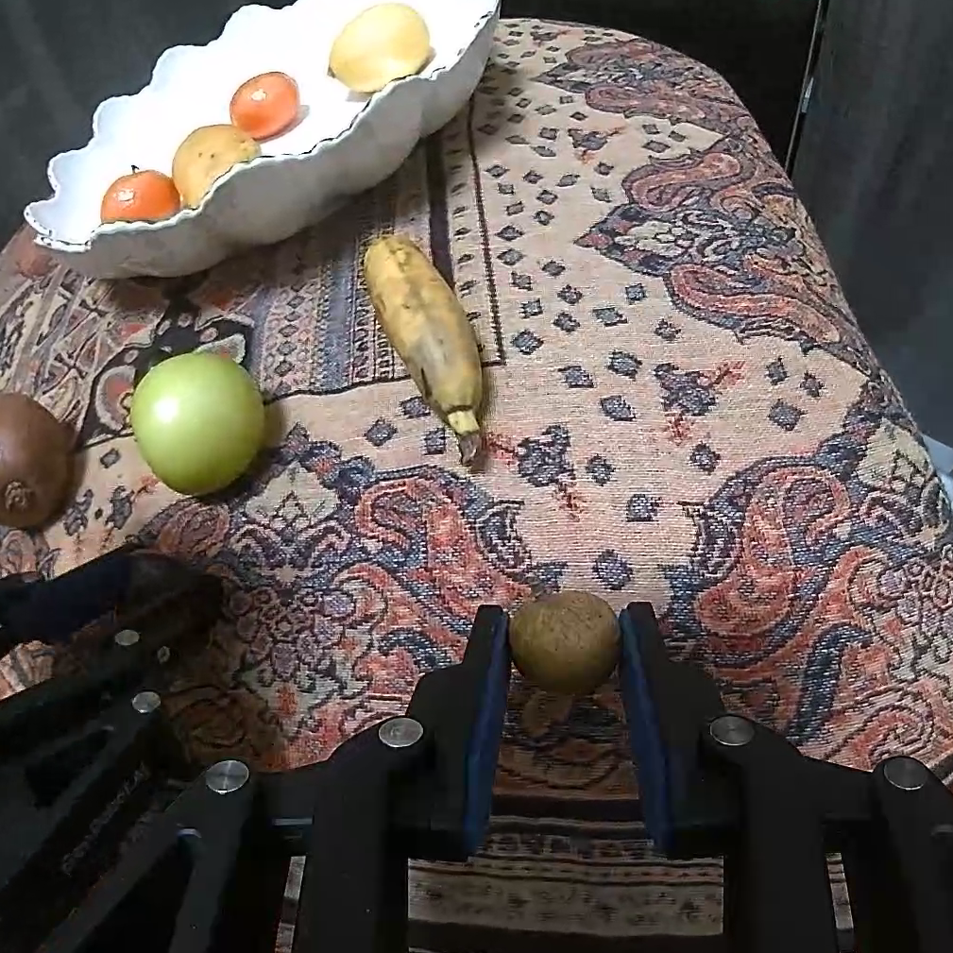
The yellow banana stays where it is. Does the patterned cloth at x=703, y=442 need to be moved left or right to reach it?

left

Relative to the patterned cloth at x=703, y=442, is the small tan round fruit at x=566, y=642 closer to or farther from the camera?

closer

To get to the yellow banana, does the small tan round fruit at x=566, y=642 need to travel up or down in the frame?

up

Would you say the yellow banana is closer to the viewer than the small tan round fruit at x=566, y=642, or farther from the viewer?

farther

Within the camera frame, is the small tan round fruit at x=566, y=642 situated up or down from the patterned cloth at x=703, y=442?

down

